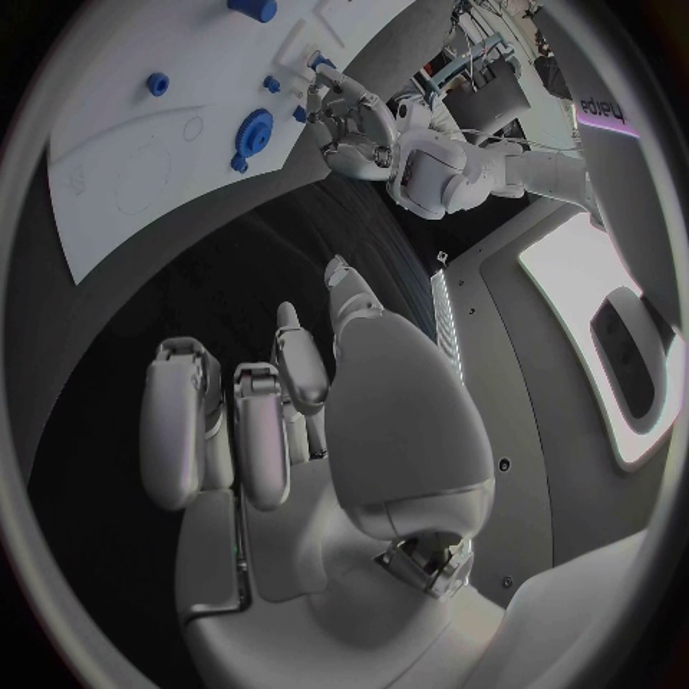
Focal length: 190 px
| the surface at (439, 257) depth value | 2.81 m |
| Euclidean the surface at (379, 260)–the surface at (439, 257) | 1.81 m |
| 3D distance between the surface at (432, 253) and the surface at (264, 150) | 3.19 m |
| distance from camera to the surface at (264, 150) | 0.25 m |
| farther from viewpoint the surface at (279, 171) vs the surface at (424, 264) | The surface at (424, 264) |
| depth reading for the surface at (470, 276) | 2.26 m |
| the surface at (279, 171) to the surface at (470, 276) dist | 2.76 m |
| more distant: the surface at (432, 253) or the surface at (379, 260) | The surface at (432, 253) |
